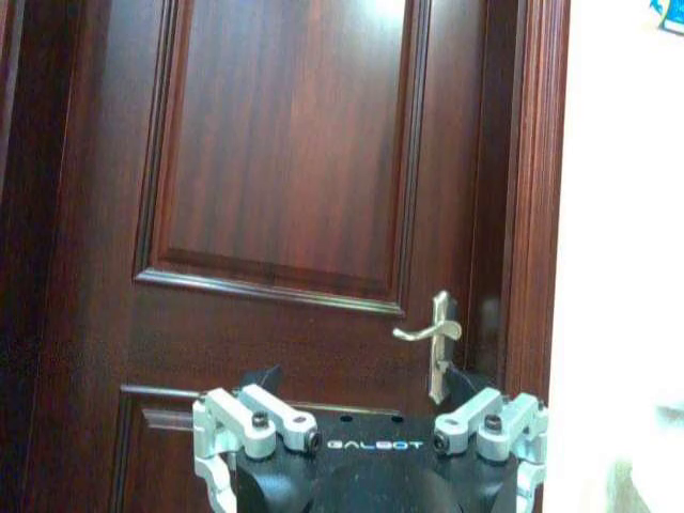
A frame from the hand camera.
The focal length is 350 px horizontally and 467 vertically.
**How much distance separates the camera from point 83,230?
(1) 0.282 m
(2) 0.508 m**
2

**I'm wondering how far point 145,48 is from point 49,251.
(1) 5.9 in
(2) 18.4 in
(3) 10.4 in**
3

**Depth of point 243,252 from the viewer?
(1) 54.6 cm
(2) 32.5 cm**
1

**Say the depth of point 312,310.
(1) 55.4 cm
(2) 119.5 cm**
1

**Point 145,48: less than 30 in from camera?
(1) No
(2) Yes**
2

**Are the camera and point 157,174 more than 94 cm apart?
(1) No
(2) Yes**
1

